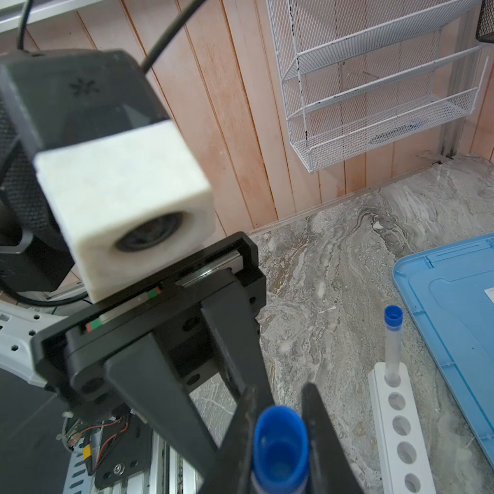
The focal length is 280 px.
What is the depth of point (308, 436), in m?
0.07
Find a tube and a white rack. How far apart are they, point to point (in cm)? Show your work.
Tube: pixel (279, 476), depth ≈ 6.0 cm
White rack: pixel (353, 114), depth ≈ 57.2 cm
Gap across the image ≈ 33.6 cm
Depth gap = 57.2 − 6.0 = 51.2 cm
Distance = √(gap across the image² + depth gap²) = √(33.6² + 51.2²) = 61.2 cm
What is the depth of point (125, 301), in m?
0.12
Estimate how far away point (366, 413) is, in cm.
33.9
